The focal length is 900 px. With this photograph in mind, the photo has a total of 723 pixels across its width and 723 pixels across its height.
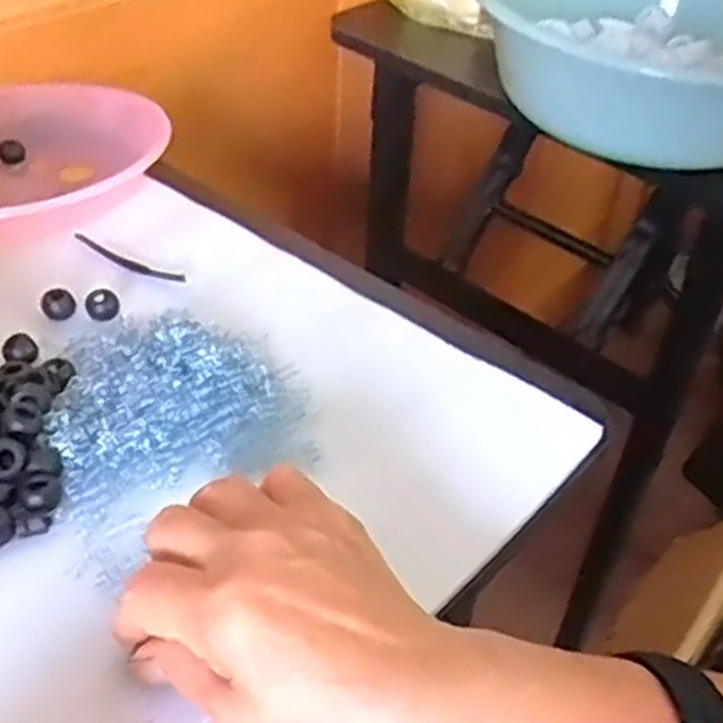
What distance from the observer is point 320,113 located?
0.927 m

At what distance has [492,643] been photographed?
309mm

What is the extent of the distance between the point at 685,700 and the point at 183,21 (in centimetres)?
69.6

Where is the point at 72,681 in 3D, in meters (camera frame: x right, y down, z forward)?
(-0.109, 0.121, 0.335)

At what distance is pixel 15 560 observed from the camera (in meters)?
0.372

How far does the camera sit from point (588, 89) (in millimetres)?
615

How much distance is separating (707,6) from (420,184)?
0.500 m

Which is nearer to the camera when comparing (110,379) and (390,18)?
(110,379)

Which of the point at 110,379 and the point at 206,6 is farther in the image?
the point at 206,6

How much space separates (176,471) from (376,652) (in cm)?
16.2

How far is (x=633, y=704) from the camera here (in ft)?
0.965

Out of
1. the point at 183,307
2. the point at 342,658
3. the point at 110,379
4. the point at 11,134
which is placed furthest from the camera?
the point at 11,134

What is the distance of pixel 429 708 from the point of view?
28.0 centimetres

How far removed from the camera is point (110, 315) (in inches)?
19.56

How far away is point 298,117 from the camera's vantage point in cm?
91.2

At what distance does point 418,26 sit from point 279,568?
0.704m

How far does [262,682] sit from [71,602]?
12.1 centimetres

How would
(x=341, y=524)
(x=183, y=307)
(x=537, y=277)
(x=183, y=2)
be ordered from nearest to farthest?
(x=341, y=524) → (x=183, y=307) → (x=183, y=2) → (x=537, y=277)

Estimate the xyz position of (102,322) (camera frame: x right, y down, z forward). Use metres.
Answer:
(-0.139, -0.021, 0.490)

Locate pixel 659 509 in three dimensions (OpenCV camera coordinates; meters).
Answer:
(0.413, 0.206, 1.225)

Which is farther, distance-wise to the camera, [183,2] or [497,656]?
[183,2]

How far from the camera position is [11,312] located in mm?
490

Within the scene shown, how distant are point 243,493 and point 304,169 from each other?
658mm
